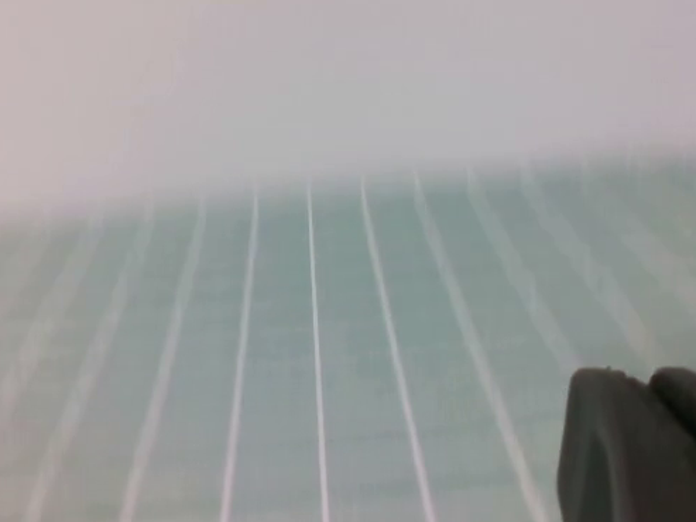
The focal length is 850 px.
Which would the camera see as farther away: the surface at 401,384 or the surface at 376,110? Reply in plain English.
Answer:
The surface at 376,110, it's more distant.
Would you say the surface at 422,484 sits under 0.3 metres away from the camera?
Answer:
No
So how far away from us is the surface at 507,215 in this picture? Reply in plain English.
Answer:
Close to 0.678 metres.
For the surface at 30,457 and the surface at 332,23, which is farther from the camera? Reply in plain English.
Answer:
The surface at 332,23, by depth.
What distance separates the surface at 525,422 from the surface at 422,484? Reply in plain English.
Answer:
approx 0.070 metres
How far off is the surface at 525,422 from whoever took this picture? Reply in plain English.
Answer:
0.442 metres or so.
The surface at 30,457 is how far from the surface at 507,215? Reply in plain English.
Answer:
Roughly 0.398 metres in a straight line.
